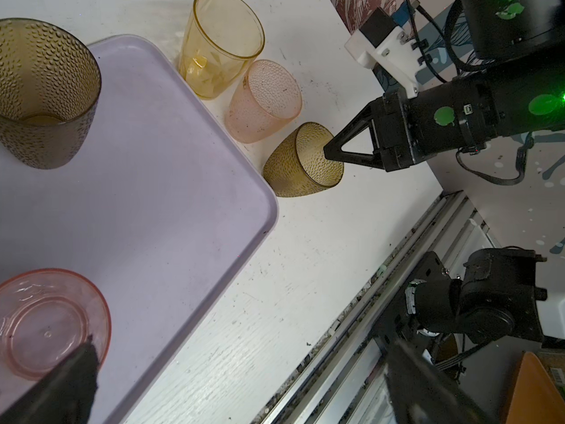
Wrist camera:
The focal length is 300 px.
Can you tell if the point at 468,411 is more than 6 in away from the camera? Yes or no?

no

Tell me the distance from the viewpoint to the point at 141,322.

25.7 cm

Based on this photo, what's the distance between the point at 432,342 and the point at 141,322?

40.8 cm

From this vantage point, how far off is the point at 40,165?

22.2 cm

